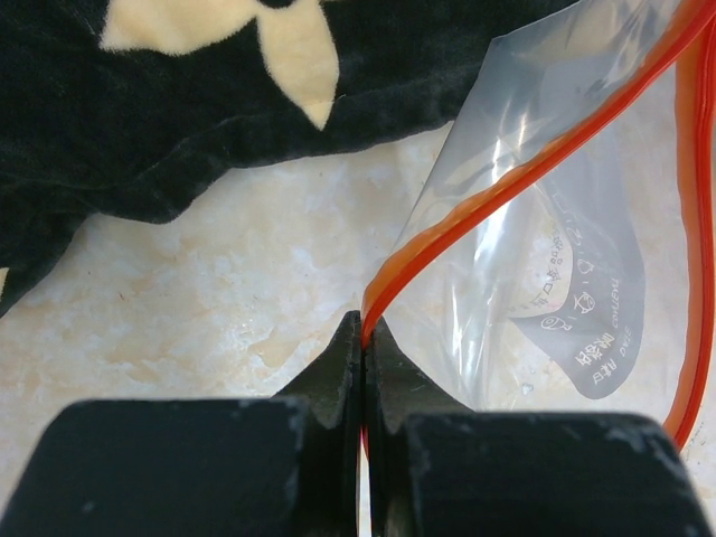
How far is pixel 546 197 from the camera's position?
1.080ft

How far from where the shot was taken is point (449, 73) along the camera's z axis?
25.9cm

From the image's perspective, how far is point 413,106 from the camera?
0.881 ft

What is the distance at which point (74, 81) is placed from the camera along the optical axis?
0.676 ft

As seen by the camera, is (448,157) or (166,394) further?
(166,394)

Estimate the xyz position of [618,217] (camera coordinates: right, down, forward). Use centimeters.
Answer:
(19.4, -3.9, 33.0)

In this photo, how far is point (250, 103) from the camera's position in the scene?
0.830 ft

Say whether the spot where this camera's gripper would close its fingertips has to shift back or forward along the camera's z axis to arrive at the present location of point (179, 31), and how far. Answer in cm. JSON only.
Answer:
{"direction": "forward", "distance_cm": 5.3}

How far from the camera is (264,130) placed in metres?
0.268

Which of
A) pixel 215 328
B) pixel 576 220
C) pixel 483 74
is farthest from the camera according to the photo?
pixel 215 328

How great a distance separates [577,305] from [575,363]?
0.044 m

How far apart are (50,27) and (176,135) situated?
3.07 inches

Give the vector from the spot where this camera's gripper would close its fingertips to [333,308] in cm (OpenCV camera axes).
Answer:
(-2.5, 1.2, 19.9)

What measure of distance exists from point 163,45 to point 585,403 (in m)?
0.362

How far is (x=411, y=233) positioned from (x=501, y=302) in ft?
0.287

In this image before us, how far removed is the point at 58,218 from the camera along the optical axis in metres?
0.289

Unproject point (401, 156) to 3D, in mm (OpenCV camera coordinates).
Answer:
(29, -89, 342)

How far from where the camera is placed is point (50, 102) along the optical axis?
21.0 cm

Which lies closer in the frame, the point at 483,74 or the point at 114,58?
the point at 114,58

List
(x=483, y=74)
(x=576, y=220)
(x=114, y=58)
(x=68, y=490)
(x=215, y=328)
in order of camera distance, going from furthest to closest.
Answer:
(x=215, y=328) > (x=576, y=220) > (x=483, y=74) > (x=114, y=58) > (x=68, y=490)

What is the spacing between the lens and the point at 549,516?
2.9cm

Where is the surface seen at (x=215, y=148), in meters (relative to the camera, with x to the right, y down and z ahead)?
(-0.094, -0.077, 0.277)

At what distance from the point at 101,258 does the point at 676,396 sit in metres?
0.470

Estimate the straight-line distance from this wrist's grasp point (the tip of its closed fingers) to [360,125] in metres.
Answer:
0.162

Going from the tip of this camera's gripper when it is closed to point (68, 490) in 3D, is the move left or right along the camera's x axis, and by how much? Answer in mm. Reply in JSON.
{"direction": "left", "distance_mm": 22}

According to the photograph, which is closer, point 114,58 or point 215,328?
point 114,58

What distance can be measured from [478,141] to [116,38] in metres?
0.237
